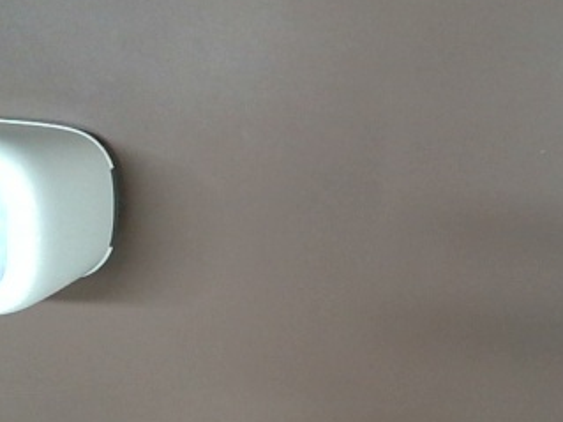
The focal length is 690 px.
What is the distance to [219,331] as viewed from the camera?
642 mm

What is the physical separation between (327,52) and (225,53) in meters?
0.089

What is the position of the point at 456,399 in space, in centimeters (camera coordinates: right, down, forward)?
(16.6, 17.9, 63.0)

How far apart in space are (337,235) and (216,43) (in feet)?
0.656

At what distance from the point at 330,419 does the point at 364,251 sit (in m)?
0.166

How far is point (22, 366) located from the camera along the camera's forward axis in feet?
2.178

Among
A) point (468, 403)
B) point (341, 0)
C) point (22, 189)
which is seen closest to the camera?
point (22, 189)

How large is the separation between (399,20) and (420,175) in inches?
5.33

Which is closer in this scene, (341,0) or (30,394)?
(341,0)

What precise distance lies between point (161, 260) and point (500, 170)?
1.042 ft

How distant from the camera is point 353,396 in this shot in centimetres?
63.9

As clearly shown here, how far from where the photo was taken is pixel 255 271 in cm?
63.1

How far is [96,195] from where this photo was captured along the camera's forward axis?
577 millimetres

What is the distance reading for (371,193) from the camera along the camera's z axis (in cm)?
61.1

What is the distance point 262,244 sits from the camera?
0.627m

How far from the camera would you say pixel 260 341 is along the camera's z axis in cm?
63.9

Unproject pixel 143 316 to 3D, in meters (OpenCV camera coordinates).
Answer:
(-0.128, 0.099, 0.647)

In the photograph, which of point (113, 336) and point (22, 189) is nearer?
point (22, 189)

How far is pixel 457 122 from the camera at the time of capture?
596mm

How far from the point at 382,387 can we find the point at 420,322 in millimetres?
73

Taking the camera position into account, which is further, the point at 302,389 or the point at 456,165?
the point at 302,389

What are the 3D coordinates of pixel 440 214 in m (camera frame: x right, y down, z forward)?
(0.144, 0.003, 0.609)

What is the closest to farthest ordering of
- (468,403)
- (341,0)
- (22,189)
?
(22,189)
(341,0)
(468,403)
